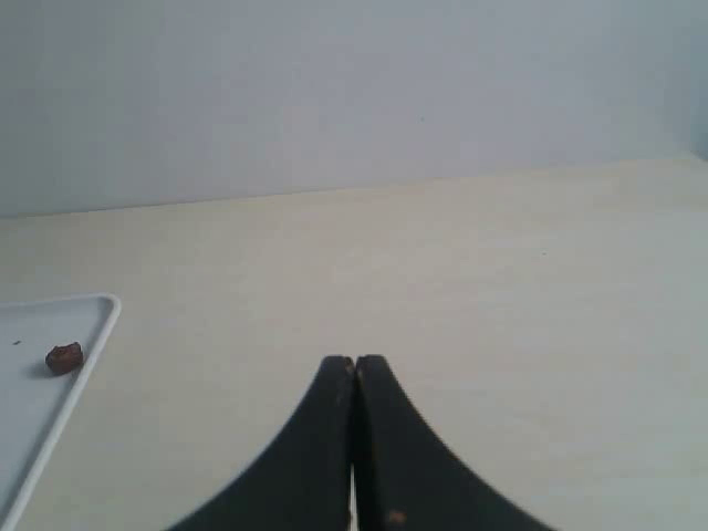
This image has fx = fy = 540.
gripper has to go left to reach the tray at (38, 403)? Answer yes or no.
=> Yes
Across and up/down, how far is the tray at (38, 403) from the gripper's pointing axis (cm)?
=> Left 22.7 cm, then down 17.5 cm.
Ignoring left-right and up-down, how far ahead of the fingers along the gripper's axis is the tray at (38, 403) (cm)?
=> Approx. 23.7 cm.
